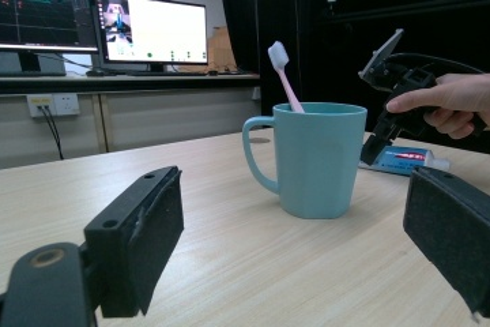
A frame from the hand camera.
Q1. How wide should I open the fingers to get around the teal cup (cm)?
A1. 10.8

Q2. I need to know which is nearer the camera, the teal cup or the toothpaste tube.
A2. teal cup

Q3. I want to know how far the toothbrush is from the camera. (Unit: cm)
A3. 31.2

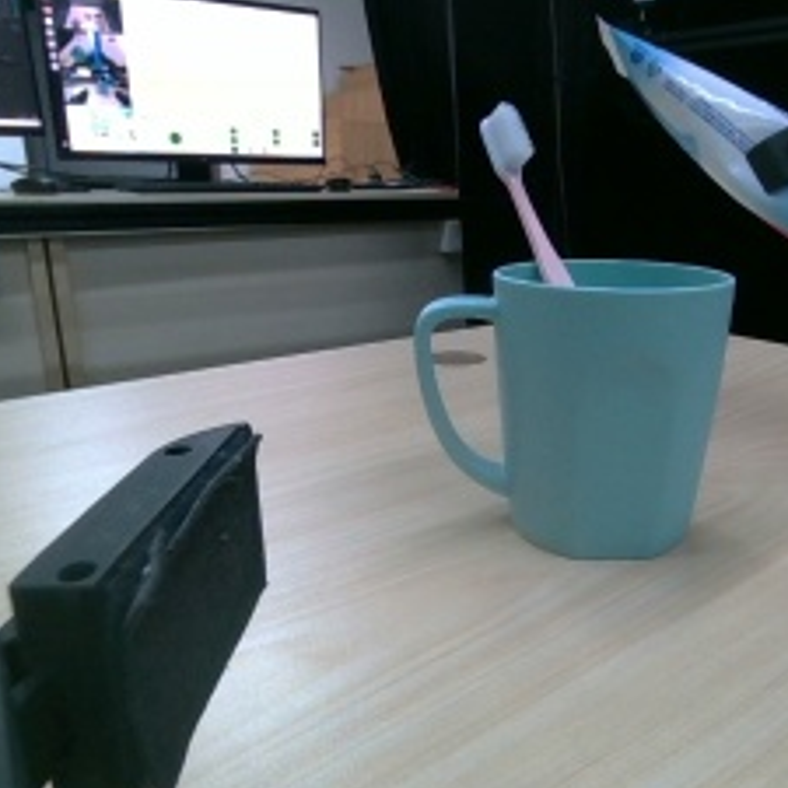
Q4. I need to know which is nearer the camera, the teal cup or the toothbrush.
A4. teal cup

